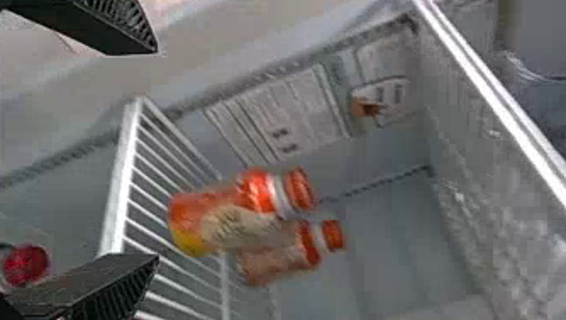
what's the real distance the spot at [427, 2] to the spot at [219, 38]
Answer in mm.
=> 187 millimeters
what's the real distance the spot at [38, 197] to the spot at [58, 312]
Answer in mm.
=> 450 millimeters
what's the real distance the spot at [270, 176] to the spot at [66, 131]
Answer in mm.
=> 243 millimeters
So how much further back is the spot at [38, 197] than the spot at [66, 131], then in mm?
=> 77 millimeters
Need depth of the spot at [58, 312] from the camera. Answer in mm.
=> 113 millimeters
